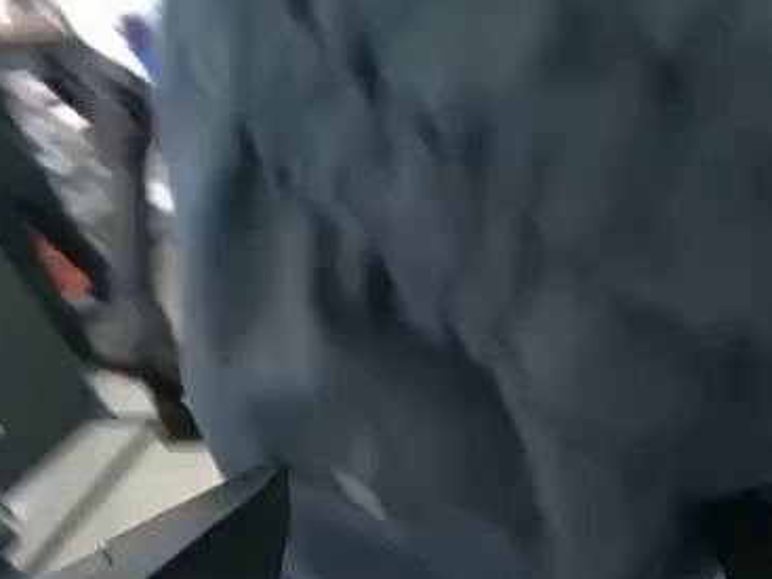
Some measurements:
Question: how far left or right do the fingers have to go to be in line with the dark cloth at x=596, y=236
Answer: right: 0.008 metres

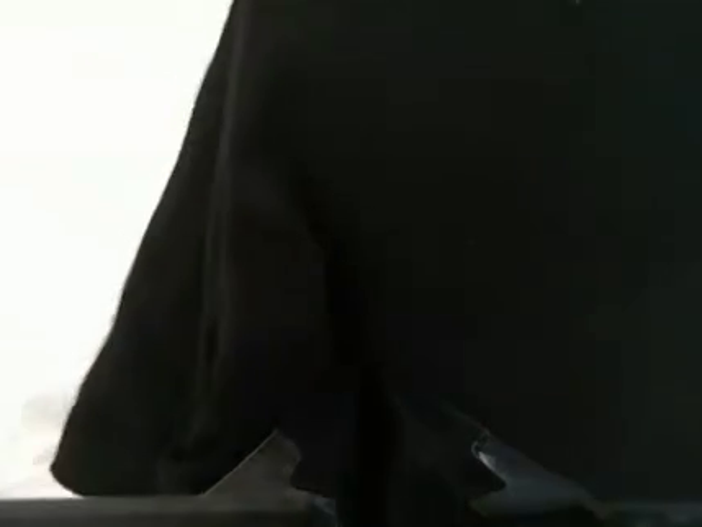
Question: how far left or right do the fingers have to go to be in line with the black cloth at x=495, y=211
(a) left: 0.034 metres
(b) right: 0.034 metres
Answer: (b) right: 0.034 metres

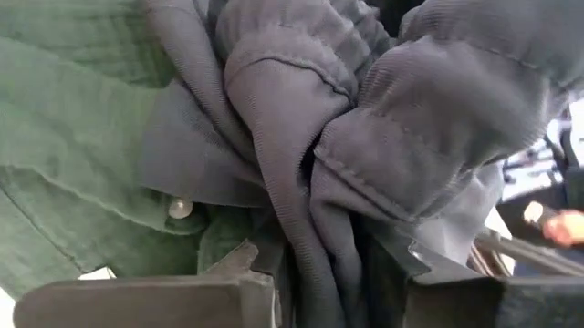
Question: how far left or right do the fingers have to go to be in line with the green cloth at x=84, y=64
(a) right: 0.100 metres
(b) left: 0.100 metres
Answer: (b) left: 0.100 metres

